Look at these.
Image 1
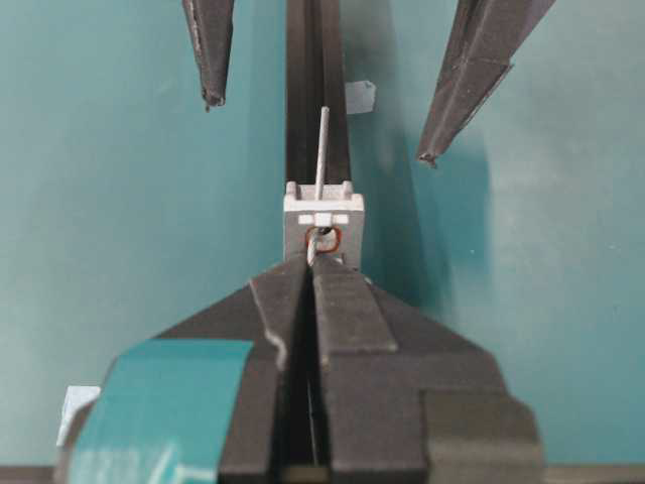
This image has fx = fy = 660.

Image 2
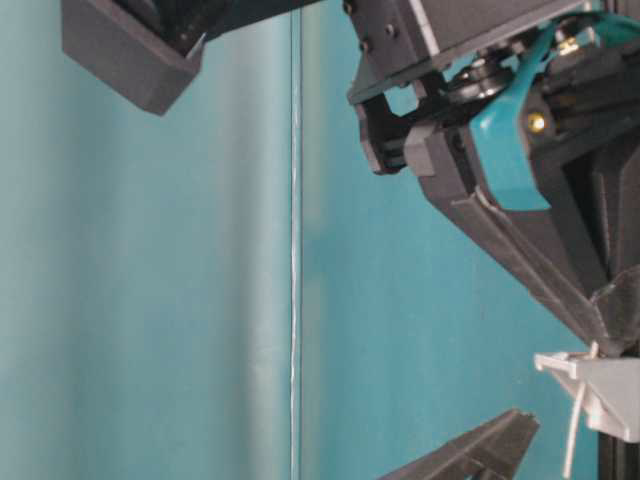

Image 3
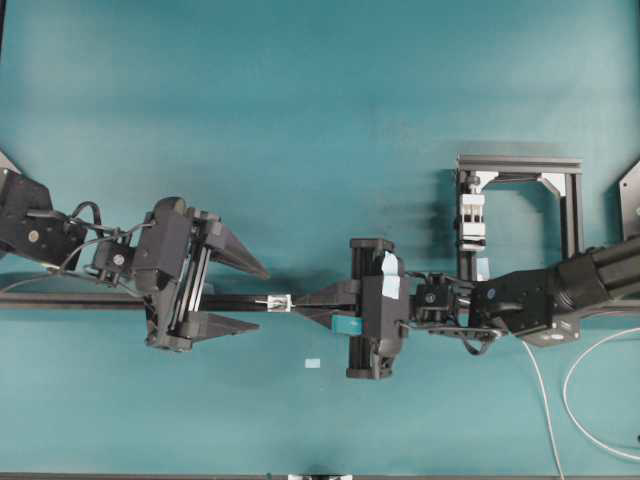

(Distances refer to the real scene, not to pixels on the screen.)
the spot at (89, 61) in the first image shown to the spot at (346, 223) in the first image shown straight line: 149 millimetres
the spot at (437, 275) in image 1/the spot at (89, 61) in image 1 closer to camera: the spot at (437, 275) in image 1
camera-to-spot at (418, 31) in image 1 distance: 269 millimetres
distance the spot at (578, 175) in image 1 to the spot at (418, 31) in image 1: 89 millimetres
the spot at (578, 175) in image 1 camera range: 236 millimetres
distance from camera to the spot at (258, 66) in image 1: 251 millimetres
